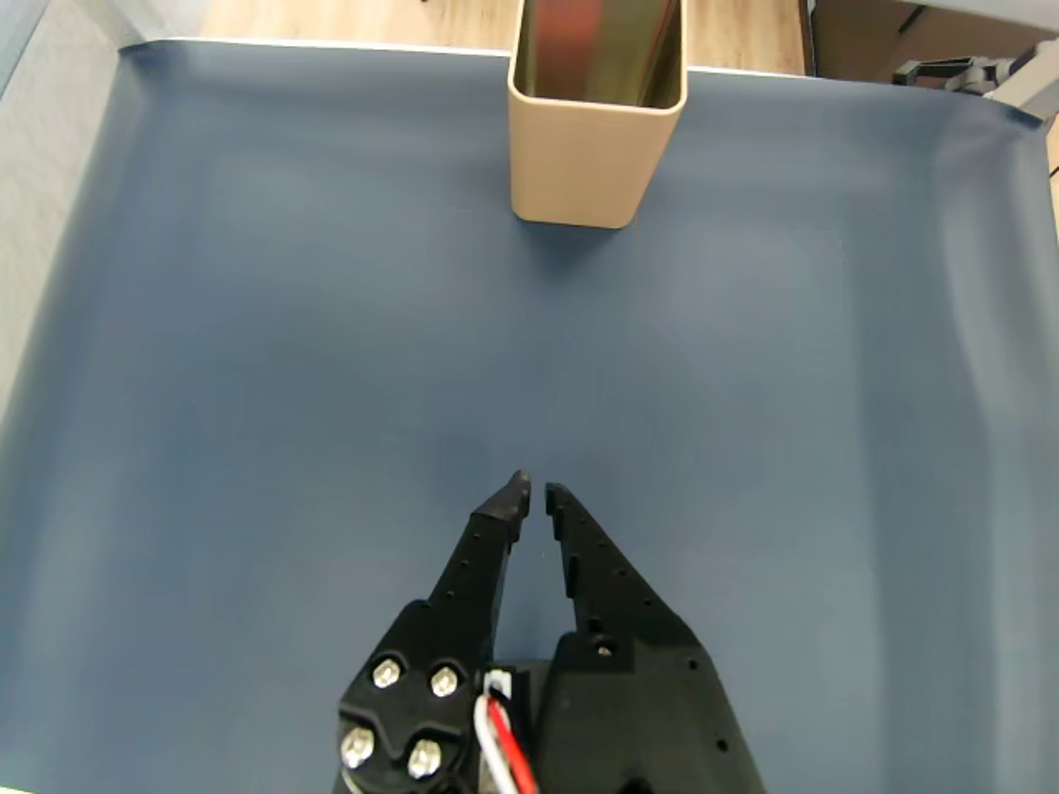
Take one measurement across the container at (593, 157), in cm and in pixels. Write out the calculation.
True size ~ 7.5 cm
Edges: (508, 114), (680, 114)
Apparent size = 680 - 508 = 172 px
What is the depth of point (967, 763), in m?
0.181
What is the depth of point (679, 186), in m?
0.251
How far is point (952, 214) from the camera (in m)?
0.247
